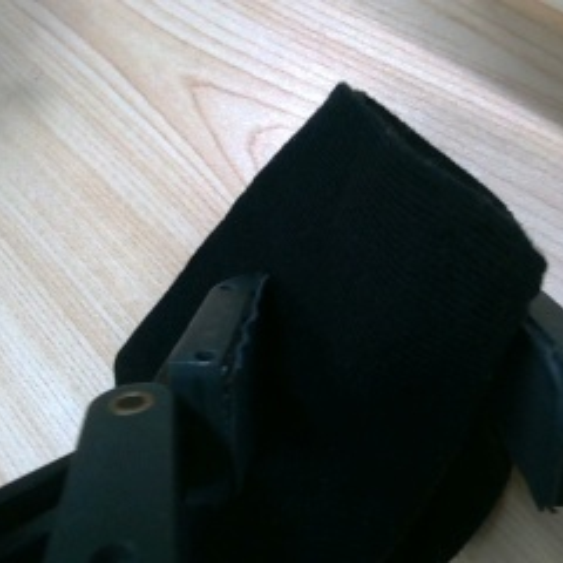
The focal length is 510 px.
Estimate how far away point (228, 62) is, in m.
0.15
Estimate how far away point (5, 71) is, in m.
0.18
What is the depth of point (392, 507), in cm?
8.5
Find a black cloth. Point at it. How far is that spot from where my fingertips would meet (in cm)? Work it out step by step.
Where the fingertips would meet: at (367, 311), depth: about 11.2 cm
Black cloth: at (399, 259), depth: about 8.0 cm
Forward = object depth - fingertip depth = 8.0 - 11.2 = -3.2 cm
Right of the fingertips: about 0.2 cm
Down from the fingertips: about -1.0 cm
Distance = sqrt(forward^2 + right^2 + down^2) = sqrt((-3.2)^2 + 0.2^2 + (-1.0)^2) = 3.4 cm
